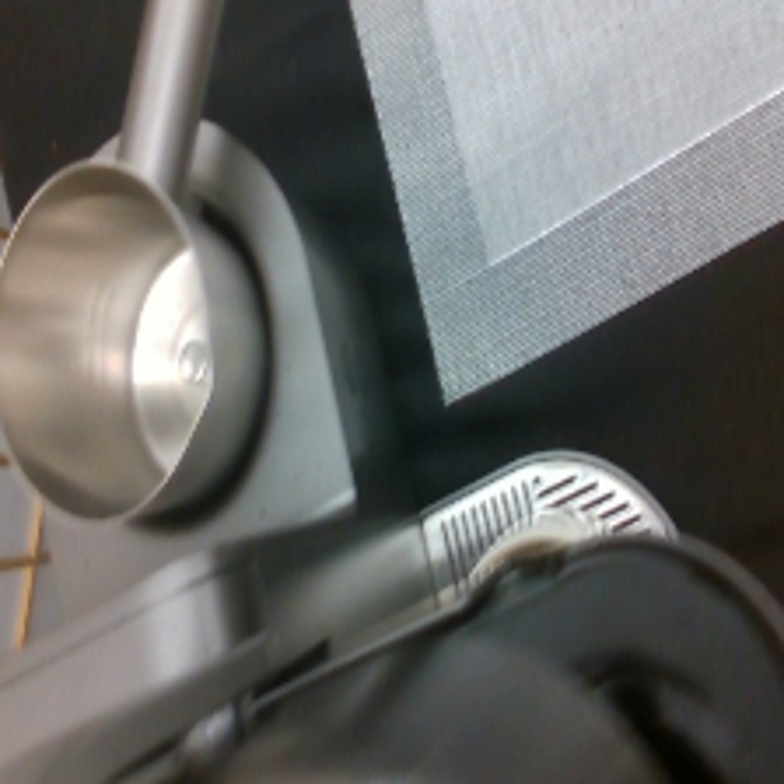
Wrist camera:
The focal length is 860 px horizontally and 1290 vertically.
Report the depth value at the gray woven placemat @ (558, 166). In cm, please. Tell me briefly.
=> Roughly 48 cm from the viewpoint.
